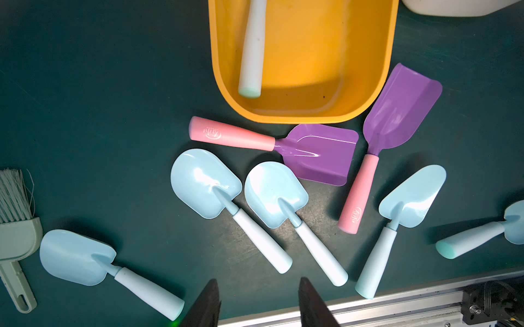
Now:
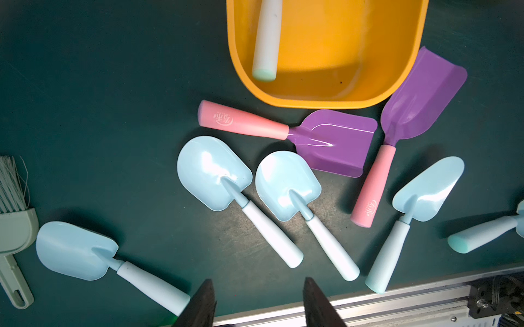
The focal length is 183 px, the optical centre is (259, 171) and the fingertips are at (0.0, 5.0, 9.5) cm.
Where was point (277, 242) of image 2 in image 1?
[267, 249]
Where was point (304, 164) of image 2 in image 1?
[290, 174]
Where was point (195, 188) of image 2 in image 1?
[188, 197]
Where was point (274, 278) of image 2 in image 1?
[266, 284]
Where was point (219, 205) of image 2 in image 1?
[211, 213]
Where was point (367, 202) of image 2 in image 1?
[352, 209]
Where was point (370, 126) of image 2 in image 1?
[352, 138]
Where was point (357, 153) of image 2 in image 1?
[341, 162]
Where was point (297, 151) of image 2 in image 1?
[284, 161]
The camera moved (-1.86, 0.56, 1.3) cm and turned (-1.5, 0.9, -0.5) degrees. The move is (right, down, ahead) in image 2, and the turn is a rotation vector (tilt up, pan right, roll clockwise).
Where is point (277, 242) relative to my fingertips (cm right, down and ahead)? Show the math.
Match in image 1: (267, 249)
Lens distortion: small
With the camera's turn undone = (267, 249) rotated by (1.5, -0.9, 0.5) degrees = (263, 243)
Disparity in x = 263 − 277 = -14 px
Pixels from centre = 263 − 259 = 4 px
Depth = (focal length × move right − pixels from centre × move ahead) ÷ disparity = (183 × (-1.86) − 4 × 1.3) ÷ (-14) = (-340.38 − 5.2) ÷ (-14) = -345.58 ÷ (-14) = 24.7 cm
Right of the camera ≈ 2.4 cm
Down from the camera ≈ 8.9 cm
From the fingertips = (right, down, depth) − fingertips = (2.4, 8.9, 24.7) − (0.0, 5.0, 9.5) = (2.4, 3.9, 15.2) cm
Between the fingers? no
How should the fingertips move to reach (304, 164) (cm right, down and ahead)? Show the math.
Match in image 1: (290, 174)
Lens distortion: small
With the camera's turn undone = (290, 174) rotated by (1.5, -0.9, 0.5) degrees = (287, 169)
Disparity in x = 287 − 304 = -17 px
Pixels from centre = 287 − 259 = 28 px
Depth = (focal length × move right − pixels from centre × move ahead) ÷ disparity = (183 × (-1.86) − 28 × 1.3) ÷ (-17) = (-340.38 − 36.4) ÷ (-17) = -376.78 ÷ (-17) = 22.2 cm
Right of the camera = (x − centre x) × depth ÷ focal length = (304 − 259) × 22.2 ÷ 183 = 5.5 cm
Down from the camera = (y − centre y) × depth ÷ focal length = (164 − 171) × 22.2 ÷ 183 = -0.8 cm
From the fingertips = (right, down, depth) − fingertips = (5.5, -0.8, 22.2) − (0.0, 5.0, 9.5) = (5.5, -5.8, 12.7) cm
Between the fingers? no
